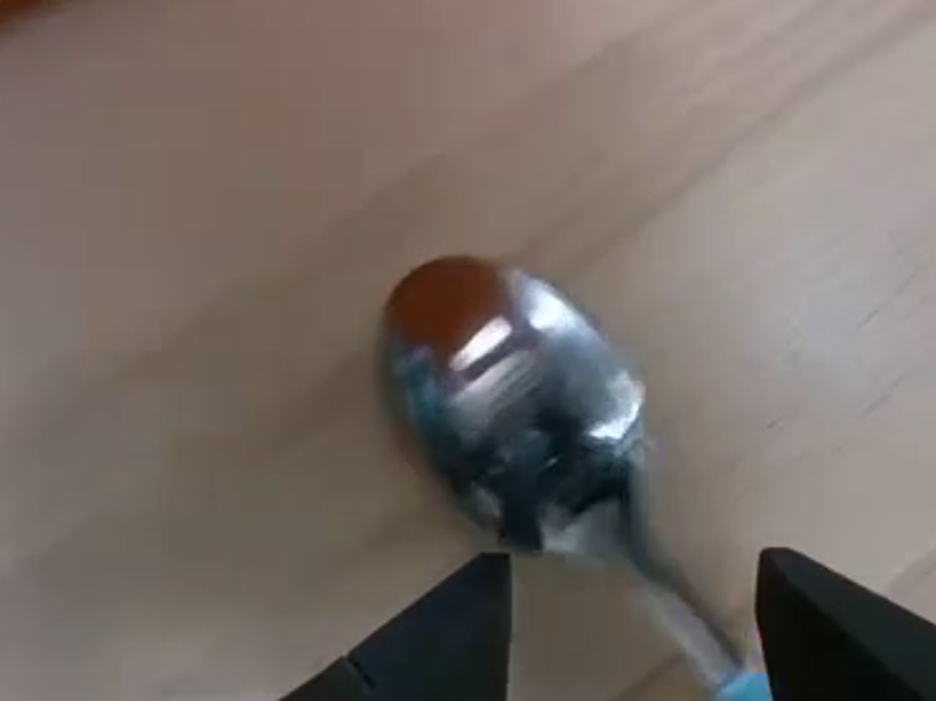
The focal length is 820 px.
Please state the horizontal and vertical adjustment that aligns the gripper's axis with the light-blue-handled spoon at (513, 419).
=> Left 0.7 inches, up 0.9 inches.
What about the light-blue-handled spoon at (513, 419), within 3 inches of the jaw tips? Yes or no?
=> Yes.
